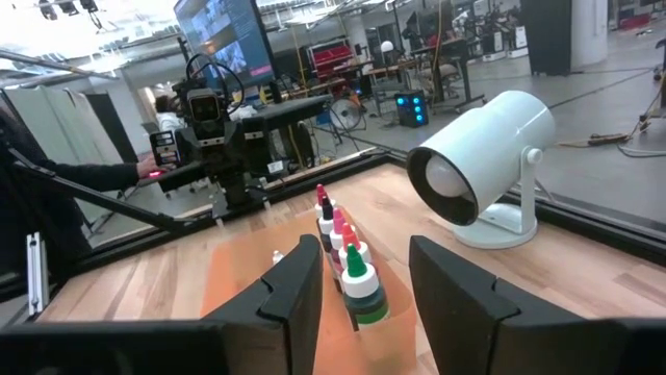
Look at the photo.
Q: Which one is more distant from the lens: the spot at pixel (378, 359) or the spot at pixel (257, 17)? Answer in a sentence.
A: It would be the spot at pixel (257, 17).
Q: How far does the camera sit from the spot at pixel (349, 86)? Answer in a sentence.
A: It's 15.5 feet away.
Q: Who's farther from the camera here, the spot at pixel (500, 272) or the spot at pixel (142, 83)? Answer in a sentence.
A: The spot at pixel (142, 83) is more distant.
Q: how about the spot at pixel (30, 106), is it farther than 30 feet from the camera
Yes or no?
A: No.
